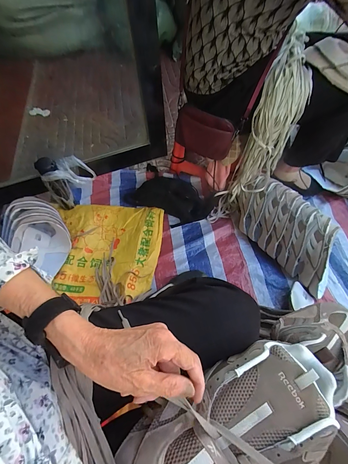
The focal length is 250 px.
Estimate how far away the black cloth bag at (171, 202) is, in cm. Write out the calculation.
Endpoints: (124, 196), (216, 200)
Actual span ≈ 36.4 cm
Span in the image = sqrt((216 - 124)^2 + (200 - 196)^2) = 92 px
Depth = focal length * actual span / span in the image = 250 * 36.4 / 92 = 98.9 cm
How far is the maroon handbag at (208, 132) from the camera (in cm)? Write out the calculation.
Endpoints: (176, 122), (231, 145)
Actual span ≈ 19.1 cm
Span in the image = sqrt((231 - 176)^2 + (145 - 122)^2) = 60 px
Depth = focal length * actual span / span in the image = 250 * 19.1 / 60 = 79.6 cm
